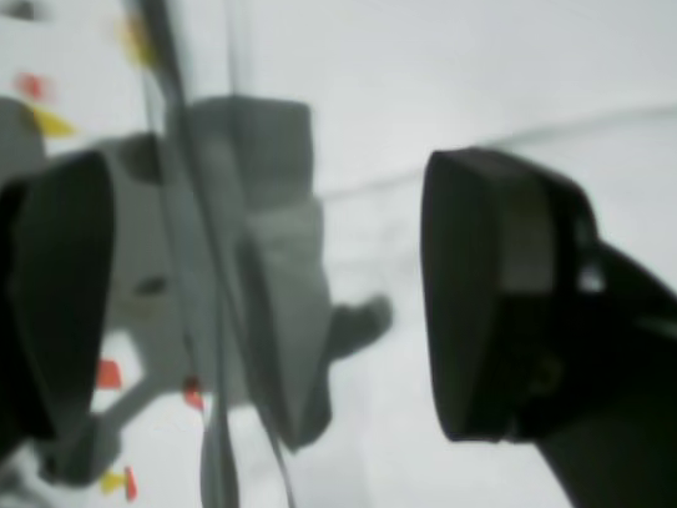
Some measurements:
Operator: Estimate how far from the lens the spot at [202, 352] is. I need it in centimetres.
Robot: 17.9 cm
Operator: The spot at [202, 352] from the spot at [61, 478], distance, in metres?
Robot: 0.049 m
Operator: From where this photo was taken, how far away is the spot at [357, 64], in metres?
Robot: 0.180 m
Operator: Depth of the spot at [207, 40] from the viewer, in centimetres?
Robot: 17.1 cm
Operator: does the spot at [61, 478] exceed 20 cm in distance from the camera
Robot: no
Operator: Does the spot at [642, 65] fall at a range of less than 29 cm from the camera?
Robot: yes
